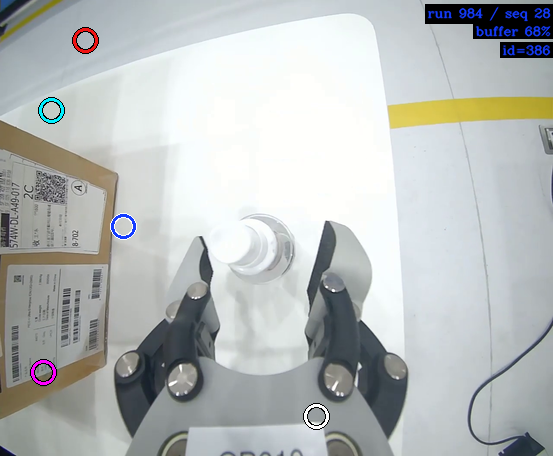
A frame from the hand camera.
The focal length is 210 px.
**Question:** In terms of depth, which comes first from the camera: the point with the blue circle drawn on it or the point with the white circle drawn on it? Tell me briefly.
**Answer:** Pretty sure it's the point with the white circle drawn on it.

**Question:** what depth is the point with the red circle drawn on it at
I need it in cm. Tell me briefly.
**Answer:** Roughly 115.9 cm from the viewpoint.

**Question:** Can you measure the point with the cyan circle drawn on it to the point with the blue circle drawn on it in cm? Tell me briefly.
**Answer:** Close to 24.5 cm.

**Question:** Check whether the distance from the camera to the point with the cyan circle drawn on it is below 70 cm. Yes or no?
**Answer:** yes

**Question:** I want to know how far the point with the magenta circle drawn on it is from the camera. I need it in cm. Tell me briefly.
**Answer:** Maybe 17.8 cm.

